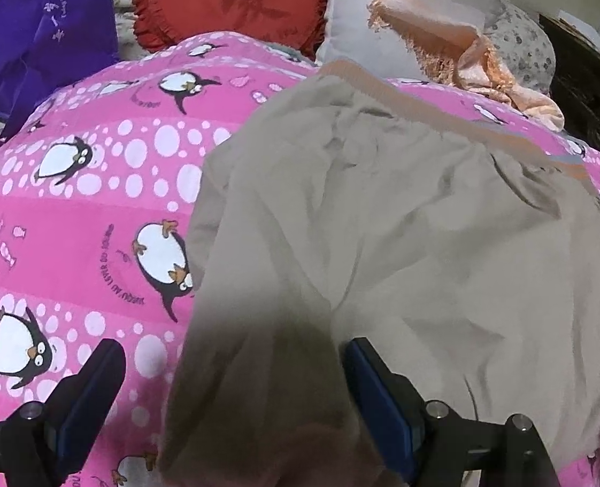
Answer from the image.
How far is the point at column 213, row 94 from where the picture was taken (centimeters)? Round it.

about 21 centimeters

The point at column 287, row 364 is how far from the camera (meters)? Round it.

about 0.11 meters

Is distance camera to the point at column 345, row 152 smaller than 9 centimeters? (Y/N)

N

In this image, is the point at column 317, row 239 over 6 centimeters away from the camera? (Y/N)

Y

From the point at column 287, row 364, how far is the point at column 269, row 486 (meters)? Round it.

about 0.05 meters

